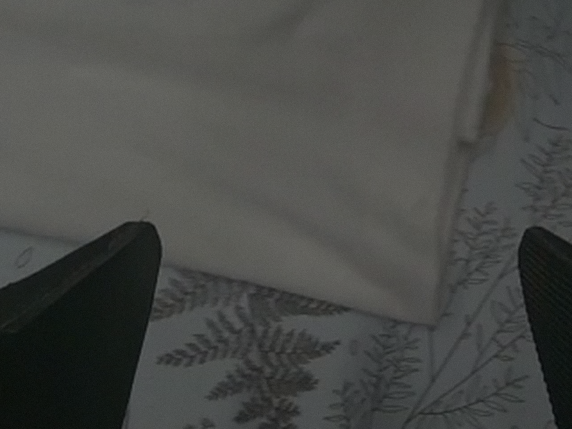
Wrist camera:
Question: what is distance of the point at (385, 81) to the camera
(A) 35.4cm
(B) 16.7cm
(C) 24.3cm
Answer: (C) 24.3cm

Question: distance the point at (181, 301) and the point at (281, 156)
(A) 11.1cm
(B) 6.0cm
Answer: (B) 6.0cm

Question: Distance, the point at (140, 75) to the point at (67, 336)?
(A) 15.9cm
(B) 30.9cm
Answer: (A) 15.9cm

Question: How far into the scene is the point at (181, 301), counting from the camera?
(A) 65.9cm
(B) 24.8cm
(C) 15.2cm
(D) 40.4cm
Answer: (B) 24.8cm

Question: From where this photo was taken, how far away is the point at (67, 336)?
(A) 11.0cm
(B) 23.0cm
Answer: (A) 11.0cm

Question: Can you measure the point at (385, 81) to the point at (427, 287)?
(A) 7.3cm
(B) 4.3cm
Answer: (A) 7.3cm

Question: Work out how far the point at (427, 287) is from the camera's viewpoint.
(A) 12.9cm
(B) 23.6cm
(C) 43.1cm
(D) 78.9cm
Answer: (B) 23.6cm

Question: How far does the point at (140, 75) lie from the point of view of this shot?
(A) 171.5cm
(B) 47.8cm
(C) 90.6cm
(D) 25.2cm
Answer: (D) 25.2cm

